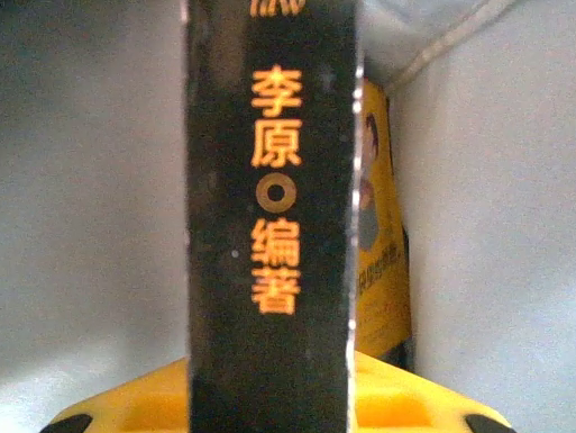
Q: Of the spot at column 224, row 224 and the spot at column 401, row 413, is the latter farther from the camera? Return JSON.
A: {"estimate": true}
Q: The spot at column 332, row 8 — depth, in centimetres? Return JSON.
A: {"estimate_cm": 4.7}
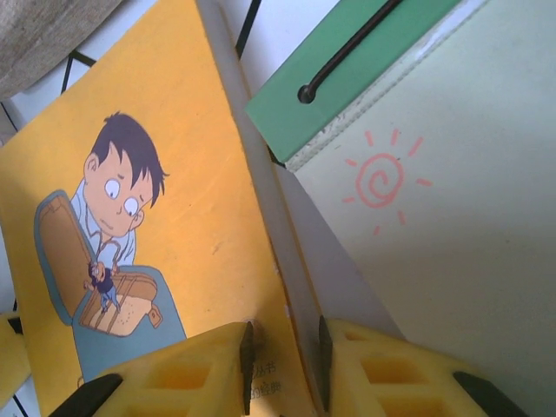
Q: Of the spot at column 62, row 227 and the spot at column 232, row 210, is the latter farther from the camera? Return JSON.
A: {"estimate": false}
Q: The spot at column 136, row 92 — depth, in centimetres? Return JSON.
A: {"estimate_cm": 11.3}
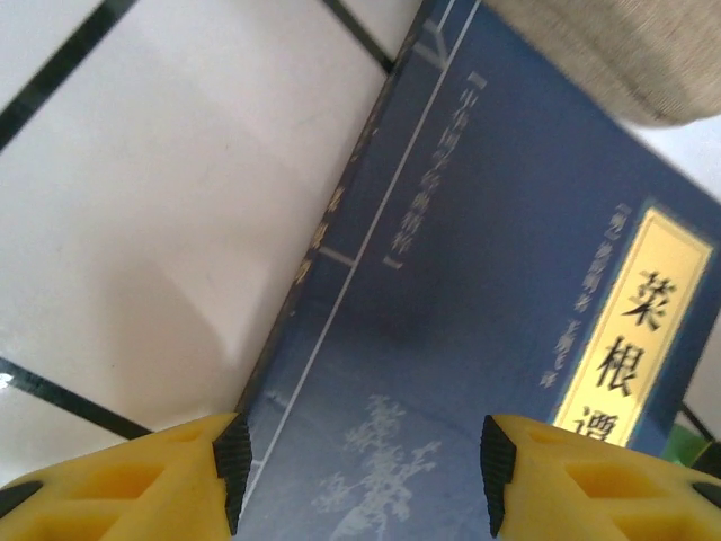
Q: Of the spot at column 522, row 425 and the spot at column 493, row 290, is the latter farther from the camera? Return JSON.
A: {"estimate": true}
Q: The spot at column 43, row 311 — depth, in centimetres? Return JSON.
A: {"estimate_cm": 8.4}
